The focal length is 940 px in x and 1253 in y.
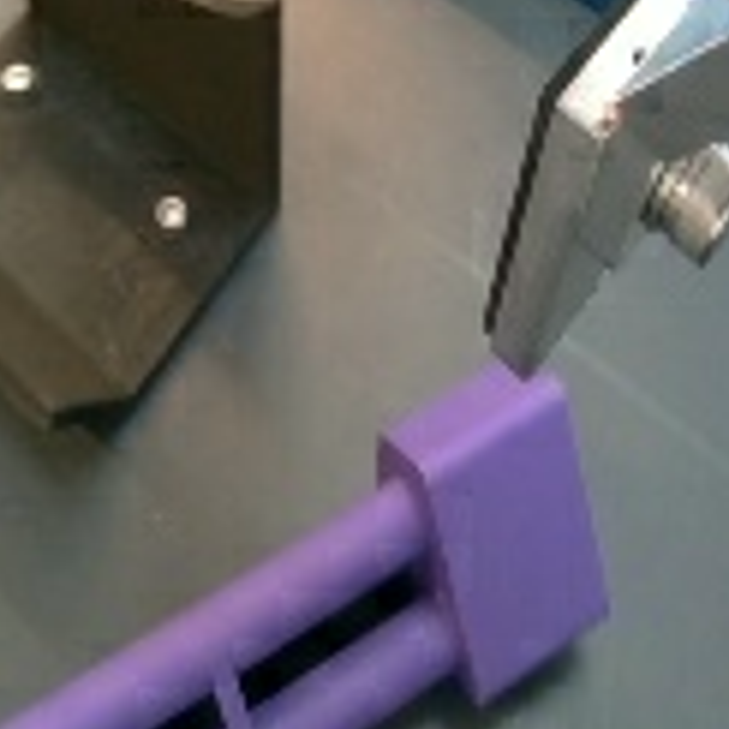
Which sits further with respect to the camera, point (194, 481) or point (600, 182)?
point (194, 481)

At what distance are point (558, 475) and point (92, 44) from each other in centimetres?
19.9

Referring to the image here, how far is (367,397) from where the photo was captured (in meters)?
0.299

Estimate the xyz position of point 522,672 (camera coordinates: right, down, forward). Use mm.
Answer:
(40, 58, 249)

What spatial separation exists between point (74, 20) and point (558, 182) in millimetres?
254

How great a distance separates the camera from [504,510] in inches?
9.39

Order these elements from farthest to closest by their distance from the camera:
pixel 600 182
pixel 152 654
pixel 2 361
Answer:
pixel 2 361 → pixel 152 654 → pixel 600 182

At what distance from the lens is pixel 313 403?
29.6cm

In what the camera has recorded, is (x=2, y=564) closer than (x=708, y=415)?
Yes

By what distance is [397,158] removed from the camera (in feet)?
1.108

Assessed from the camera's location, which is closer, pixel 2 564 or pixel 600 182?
pixel 600 182

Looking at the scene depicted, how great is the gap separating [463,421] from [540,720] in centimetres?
7.0

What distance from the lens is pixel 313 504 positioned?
0.283 m

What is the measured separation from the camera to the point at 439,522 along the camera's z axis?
0.232 meters

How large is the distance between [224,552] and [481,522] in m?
0.080

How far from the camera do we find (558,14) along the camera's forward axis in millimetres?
371

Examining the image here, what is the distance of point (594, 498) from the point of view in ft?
0.960

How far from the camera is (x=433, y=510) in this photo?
0.231m

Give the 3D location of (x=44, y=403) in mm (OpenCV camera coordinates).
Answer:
(-86, 8, 246)

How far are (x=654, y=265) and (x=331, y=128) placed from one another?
0.118 metres

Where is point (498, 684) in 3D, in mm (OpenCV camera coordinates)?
(33, 60, 247)

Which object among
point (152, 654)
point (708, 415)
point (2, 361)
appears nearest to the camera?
point (152, 654)

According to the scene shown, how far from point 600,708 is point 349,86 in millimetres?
183
